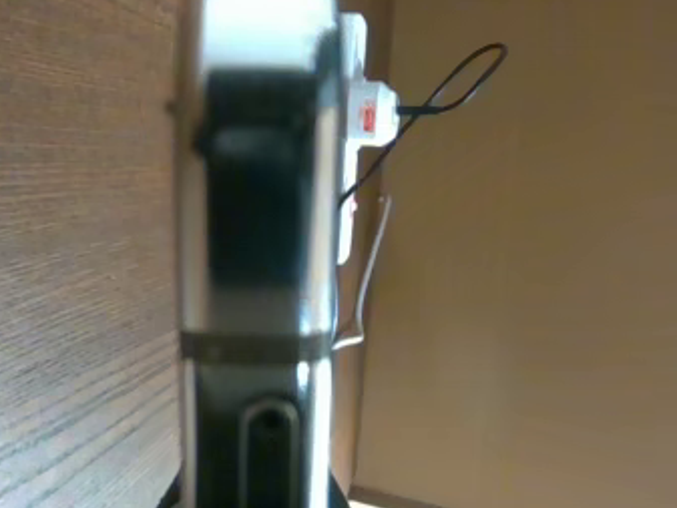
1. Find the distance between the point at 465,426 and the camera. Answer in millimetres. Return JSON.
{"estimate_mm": 901}
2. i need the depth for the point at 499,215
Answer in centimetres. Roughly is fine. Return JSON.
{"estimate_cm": 84}
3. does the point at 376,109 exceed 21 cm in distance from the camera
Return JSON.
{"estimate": true}
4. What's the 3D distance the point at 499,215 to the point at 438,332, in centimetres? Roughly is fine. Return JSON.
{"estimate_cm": 17}
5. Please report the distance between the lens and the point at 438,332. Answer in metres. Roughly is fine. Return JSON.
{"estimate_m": 0.89}
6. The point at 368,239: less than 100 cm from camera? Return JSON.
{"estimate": true}
